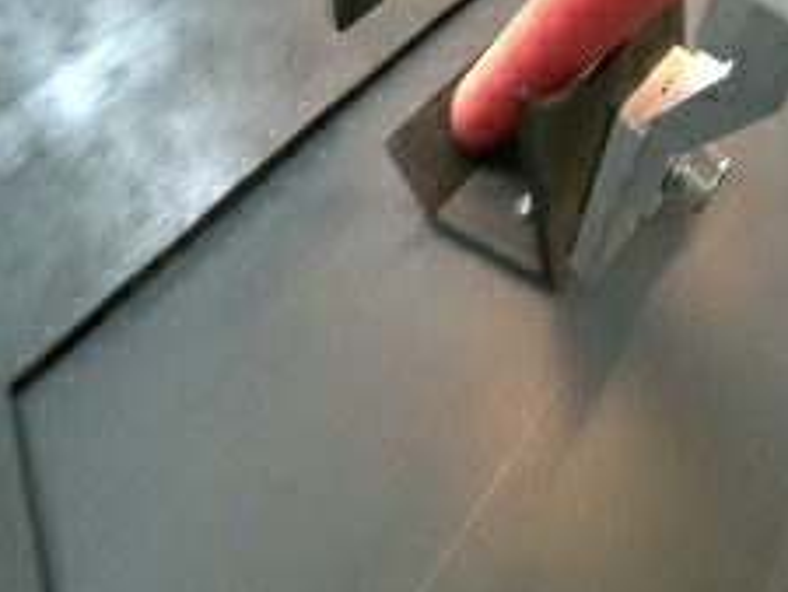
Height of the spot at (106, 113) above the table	0.066 m.
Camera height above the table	0.171 m.
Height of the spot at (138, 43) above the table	0.083 m.
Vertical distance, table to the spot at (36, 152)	0.069 m.
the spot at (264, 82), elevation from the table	0.036 m.
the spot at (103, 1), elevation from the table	0.107 m.
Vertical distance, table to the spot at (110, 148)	0.053 m.
